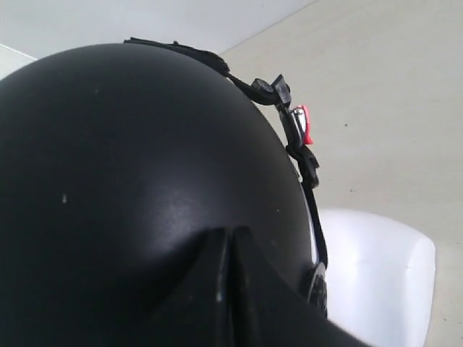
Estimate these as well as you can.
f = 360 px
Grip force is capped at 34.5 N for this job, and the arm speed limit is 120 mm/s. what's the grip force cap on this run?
34.5 N

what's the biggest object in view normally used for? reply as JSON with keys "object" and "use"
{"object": "helmet", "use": "protecting the wearer's head from impacts"}

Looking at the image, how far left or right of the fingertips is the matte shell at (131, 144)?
The horizontal offset in the image from the tool tip to the matte shell at (131, 144) is 1.1 inches left.

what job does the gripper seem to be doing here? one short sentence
It seems to be handling or reaching for the black helmet.

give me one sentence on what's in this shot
A large black domed object that looks like a helmet, with a black strap and a small red piece on its buckle, fills the left side, with a white rounded item beside it on a beige surface and dark gripper fingers at the bottom.

